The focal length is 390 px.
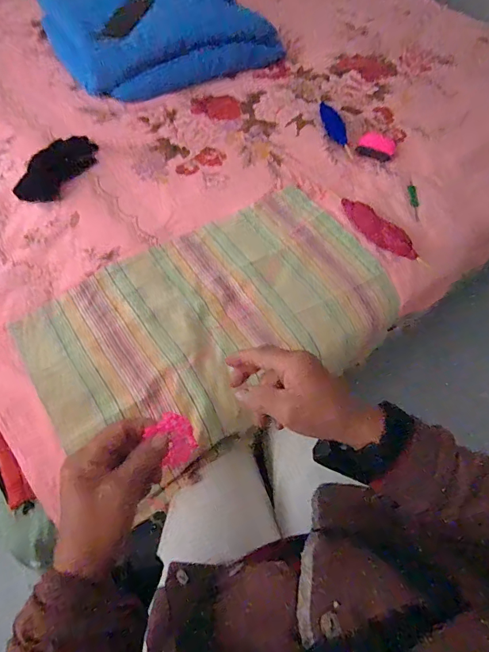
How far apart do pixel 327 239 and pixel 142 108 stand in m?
0.64

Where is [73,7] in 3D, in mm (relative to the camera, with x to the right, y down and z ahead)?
(-456, -851, 1038)

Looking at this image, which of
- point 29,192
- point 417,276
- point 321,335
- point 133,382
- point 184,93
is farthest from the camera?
point 184,93

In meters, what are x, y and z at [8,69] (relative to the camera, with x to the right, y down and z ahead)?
(-0.649, -0.707, 1.077)

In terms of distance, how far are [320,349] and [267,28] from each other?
1063 millimetres

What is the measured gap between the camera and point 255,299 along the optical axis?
660 millimetres

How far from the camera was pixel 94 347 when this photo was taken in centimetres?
60.1

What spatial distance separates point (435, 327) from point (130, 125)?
0.84 m

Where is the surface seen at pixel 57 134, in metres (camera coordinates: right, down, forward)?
(-0.434, -0.444, 0.904)

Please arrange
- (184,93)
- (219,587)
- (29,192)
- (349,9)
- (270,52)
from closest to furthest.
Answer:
(219,587) → (29,192) → (184,93) → (270,52) → (349,9)

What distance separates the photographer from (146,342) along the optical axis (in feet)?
1.98

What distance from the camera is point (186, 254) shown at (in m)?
0.71

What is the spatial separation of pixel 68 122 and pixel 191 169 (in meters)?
0.34

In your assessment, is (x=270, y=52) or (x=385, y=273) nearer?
(x=385, y=273)

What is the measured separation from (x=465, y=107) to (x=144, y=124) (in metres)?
1.02

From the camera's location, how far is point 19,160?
854 millimetres

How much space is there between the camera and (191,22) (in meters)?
1.09

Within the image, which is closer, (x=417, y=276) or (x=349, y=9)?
(x=417, y=276)

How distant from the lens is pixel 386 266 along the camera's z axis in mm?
725

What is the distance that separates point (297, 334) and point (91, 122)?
751 millimetres

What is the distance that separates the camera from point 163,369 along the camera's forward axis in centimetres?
58.0

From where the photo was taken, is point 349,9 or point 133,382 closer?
point 133,382

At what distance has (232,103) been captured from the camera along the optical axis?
1.00 metres
